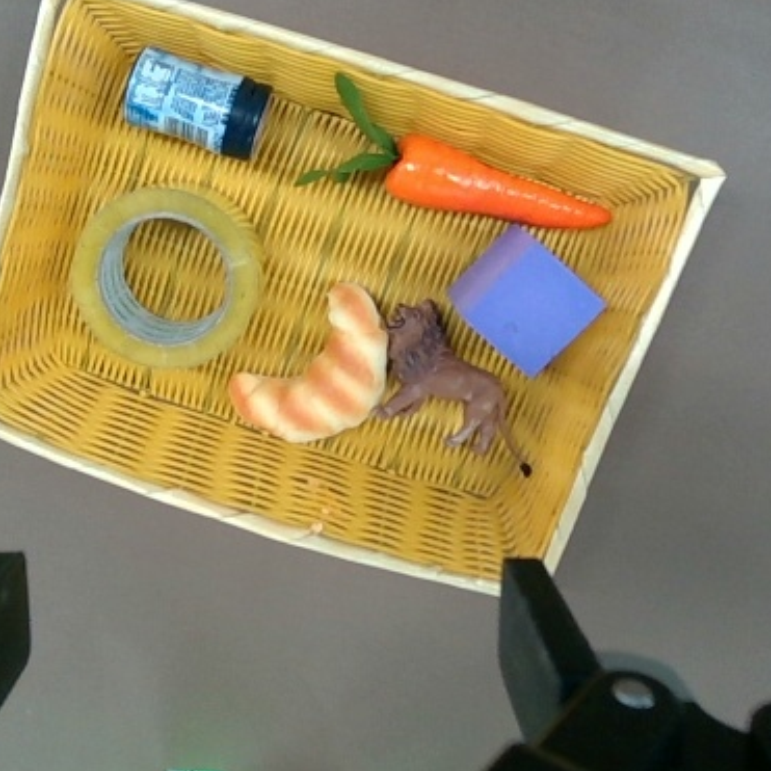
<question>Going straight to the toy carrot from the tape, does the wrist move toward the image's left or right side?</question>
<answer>Right</answer>
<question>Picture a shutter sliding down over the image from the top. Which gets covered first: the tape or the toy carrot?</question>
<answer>The toy carrot</answer>
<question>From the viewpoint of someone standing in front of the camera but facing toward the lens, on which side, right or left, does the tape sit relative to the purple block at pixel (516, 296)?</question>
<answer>Right</answer>
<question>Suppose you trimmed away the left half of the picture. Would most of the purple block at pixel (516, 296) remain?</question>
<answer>Yes</answer>
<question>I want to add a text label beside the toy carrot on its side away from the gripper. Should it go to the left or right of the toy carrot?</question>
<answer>Right</answer>
